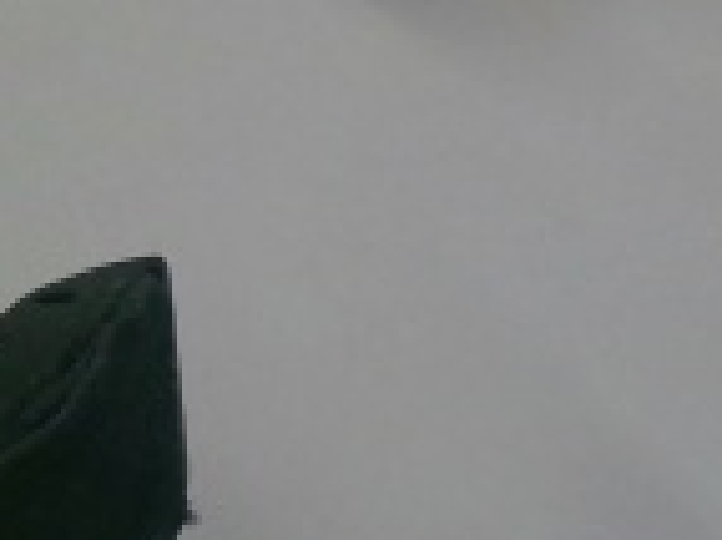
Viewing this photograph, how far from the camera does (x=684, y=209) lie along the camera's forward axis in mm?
238

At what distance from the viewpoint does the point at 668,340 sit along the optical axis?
8.23 inches

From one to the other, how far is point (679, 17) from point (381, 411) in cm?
16.9

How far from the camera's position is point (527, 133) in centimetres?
24.9

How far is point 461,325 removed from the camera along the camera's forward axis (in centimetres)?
20.5

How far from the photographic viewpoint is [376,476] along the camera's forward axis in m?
0.18

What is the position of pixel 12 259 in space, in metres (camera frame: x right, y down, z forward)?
(-0.059, -0.002, 0.201)

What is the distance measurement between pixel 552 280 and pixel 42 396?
152mm

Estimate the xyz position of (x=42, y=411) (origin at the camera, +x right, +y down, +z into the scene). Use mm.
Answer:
(-20, 9, 76)

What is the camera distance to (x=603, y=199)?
23.6 centimetres

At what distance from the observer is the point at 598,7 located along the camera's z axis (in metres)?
0.29

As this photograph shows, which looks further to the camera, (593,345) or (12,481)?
(593,345)

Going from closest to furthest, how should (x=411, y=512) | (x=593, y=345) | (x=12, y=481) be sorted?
(x=12, y=481)
(x=411, y=512)
(x=593, y=345)

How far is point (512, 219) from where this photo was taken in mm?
227

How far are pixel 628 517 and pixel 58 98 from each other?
14.0 centimetres

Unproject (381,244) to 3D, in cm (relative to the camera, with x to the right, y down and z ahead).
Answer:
(0.5, -0.5, 21.7)

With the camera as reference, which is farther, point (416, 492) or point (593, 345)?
point (593, 345)

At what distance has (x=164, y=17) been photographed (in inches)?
10.16

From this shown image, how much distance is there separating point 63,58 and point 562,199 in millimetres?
110

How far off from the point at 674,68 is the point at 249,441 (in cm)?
16.2

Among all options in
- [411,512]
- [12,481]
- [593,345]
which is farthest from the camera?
[593,345]

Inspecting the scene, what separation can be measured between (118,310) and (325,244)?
12.6 centimetres
